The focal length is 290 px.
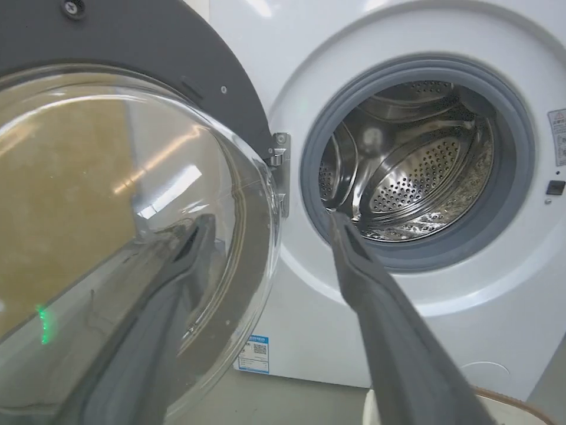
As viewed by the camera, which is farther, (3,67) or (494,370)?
(494,370)

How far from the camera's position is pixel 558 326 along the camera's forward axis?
48.2 cm

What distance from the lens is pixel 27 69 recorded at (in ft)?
0.559

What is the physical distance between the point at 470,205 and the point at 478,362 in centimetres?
30.1

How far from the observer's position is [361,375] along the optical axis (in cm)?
59.0

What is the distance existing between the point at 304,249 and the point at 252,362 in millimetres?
300

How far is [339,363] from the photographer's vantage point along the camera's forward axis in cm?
58.7

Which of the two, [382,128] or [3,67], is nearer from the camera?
[3,67]

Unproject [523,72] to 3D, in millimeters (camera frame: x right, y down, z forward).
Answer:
(313, -181, 359)

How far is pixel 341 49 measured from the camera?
0.383m

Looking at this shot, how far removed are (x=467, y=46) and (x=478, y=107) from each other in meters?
0.088

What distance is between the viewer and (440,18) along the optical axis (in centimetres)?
35.0

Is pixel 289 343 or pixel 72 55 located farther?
pixel 289 343

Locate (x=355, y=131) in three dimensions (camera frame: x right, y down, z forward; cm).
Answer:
(19.5, -22.1, 77.8)

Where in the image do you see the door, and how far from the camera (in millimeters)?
[138, 35], 214 millimeters

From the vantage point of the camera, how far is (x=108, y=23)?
19.6 cm

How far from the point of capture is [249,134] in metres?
0.345

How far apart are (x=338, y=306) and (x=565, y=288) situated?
366mm
